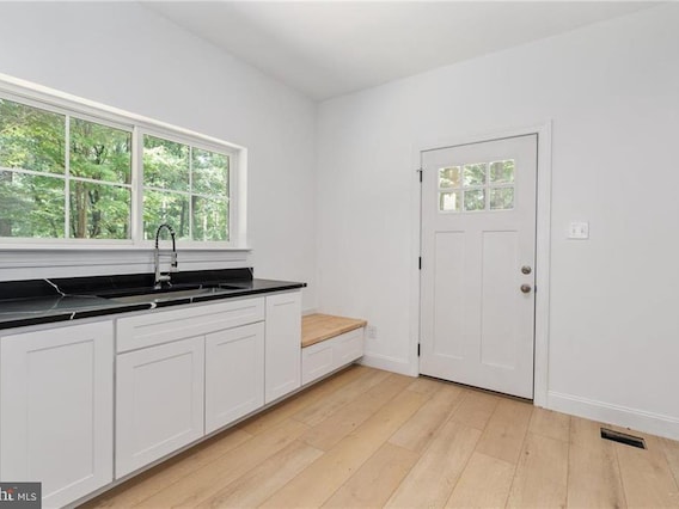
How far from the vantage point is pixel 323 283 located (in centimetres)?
370

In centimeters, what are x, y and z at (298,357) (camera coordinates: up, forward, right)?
(-78, 264, -31)

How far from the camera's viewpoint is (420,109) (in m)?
3.09

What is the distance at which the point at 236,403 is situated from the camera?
214 cm

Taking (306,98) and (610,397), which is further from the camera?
(306,98)

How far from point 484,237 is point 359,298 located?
131cm

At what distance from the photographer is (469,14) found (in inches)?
90.5

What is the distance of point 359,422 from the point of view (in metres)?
2.34

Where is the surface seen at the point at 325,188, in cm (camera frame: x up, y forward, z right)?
(70, 368, -14)

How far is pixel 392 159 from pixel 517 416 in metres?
2.31

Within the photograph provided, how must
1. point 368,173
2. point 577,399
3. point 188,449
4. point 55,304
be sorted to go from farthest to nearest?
point 368,173 → point 577,399 → point 188,449 → point 55,304

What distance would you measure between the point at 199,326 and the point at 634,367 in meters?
2.74

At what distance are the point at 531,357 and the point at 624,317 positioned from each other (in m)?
0.66

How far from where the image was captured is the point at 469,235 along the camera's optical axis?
2862mm

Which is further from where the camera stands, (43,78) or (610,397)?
(610,397)

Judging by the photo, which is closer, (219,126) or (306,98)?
(219,126)

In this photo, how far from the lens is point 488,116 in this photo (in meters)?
2.77

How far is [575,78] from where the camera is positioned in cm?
243

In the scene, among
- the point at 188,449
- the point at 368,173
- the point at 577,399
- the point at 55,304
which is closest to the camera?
the point at 55,304

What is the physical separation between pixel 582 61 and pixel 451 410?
263cm

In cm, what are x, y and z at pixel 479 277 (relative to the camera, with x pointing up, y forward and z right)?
(-19, 282, 114)

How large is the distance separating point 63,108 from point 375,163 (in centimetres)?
235

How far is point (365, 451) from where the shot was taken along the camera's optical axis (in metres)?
2.01
